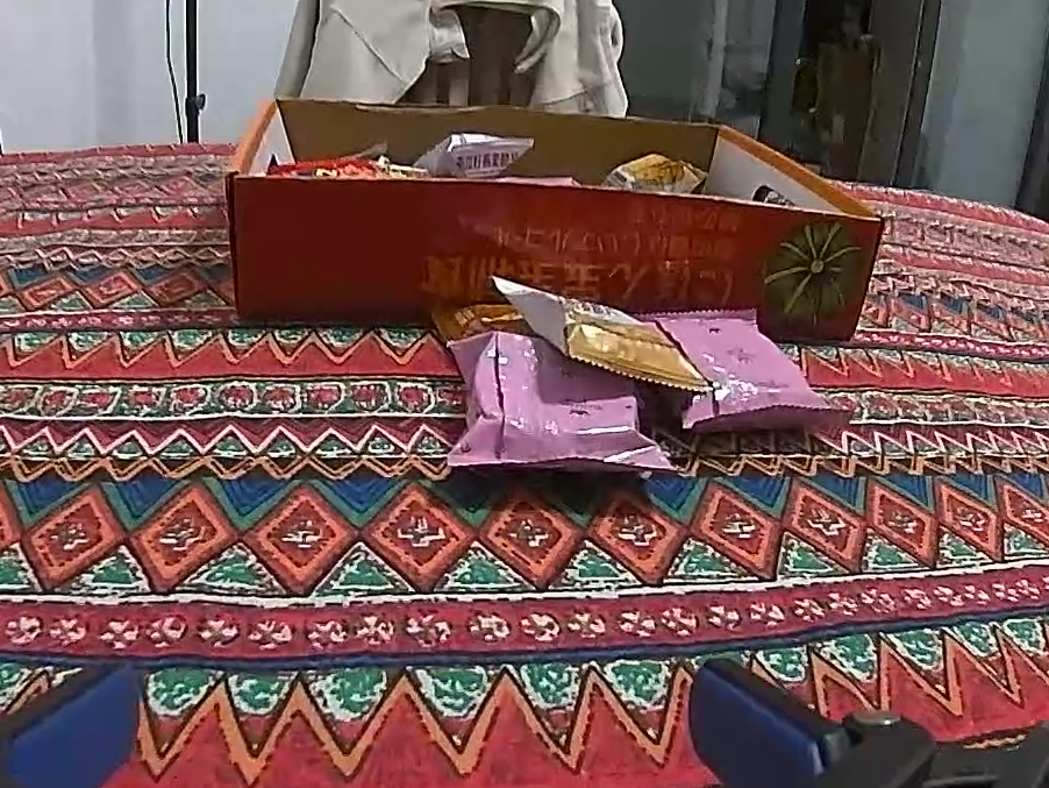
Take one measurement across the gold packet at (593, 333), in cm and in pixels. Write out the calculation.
Physical size ≈ 7.9 cm
Opposite edges: (511, 306), (696, 368)
Size in pixels = sqrt((696 - 511)^2 + (368 - 306)^2) = 195 px
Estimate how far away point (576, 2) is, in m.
1.247
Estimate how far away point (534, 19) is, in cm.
126.0
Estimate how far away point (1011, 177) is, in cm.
221.6
